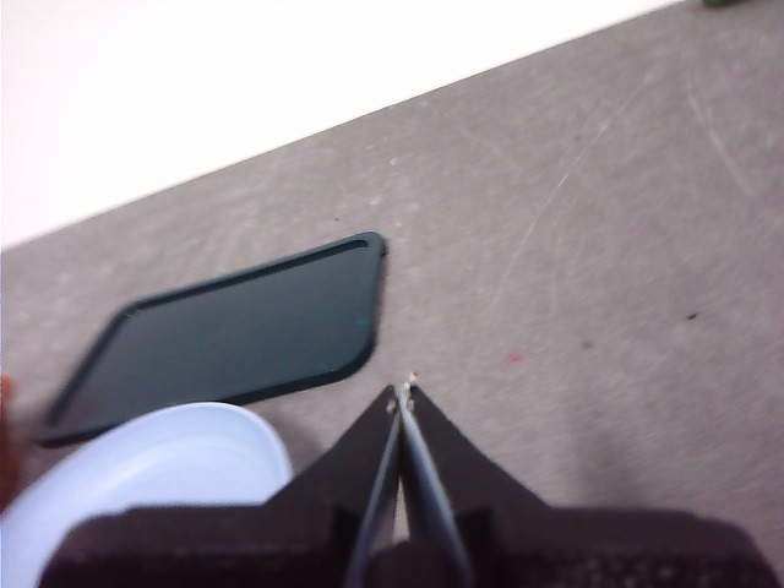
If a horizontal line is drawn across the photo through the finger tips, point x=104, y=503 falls below it.
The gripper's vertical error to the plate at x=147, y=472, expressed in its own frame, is 6 inches down.
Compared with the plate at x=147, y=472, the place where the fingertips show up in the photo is higher.
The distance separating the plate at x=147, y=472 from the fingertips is 10 inches.
